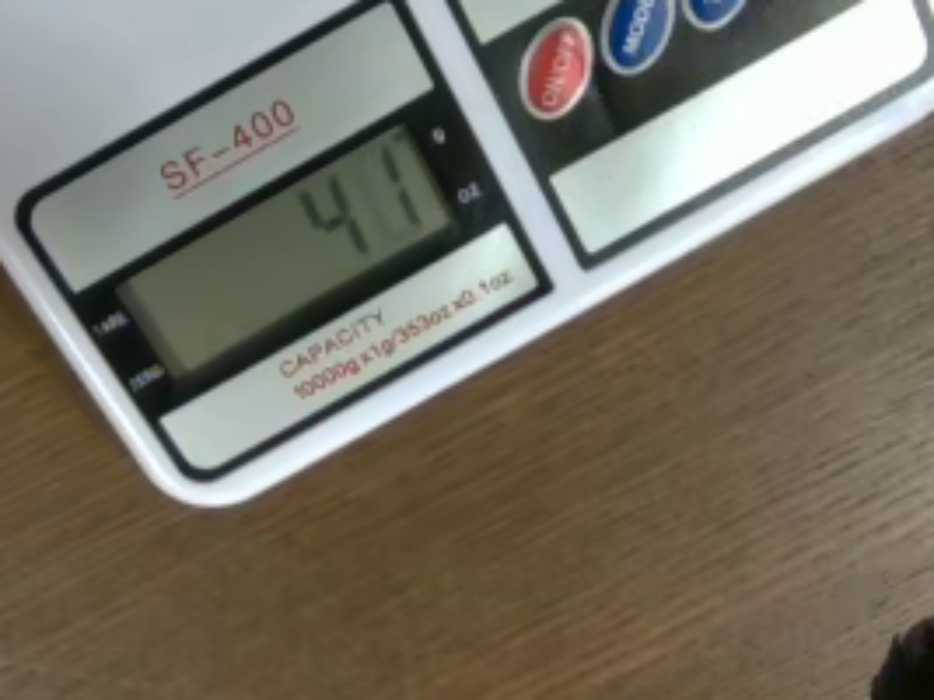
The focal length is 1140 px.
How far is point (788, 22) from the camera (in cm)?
18.0
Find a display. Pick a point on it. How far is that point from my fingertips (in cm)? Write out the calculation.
Where the fingertips would meet: pixel (351, 681), depth ≈ 9.5 cm
Display: pixel (355, 211), depth ≈ 18.0 cm
Forward = object depth - fingertip depth = 18.0 - 9.5 = 8.5 cm
Right of the fingertips ≈ 0.0 cm
Down from the fingertips ≈ -4.4 cm
Total distance = √(forward² + right² + down²) = √(8.5² + 0.0² + (-4.4)²) = 9.6 cm
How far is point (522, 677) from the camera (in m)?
0.215
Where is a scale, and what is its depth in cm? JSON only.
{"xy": [386, 8], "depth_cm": 17.2}
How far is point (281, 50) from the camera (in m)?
0.172
